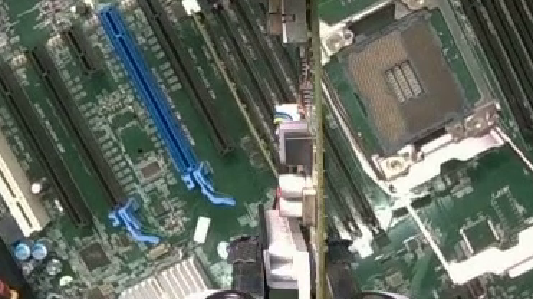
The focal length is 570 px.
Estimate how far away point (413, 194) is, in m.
0.290
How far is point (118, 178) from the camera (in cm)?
28.8
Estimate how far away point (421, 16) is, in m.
0.285
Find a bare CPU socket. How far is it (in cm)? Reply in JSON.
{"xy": [410, 84], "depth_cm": 28.8}
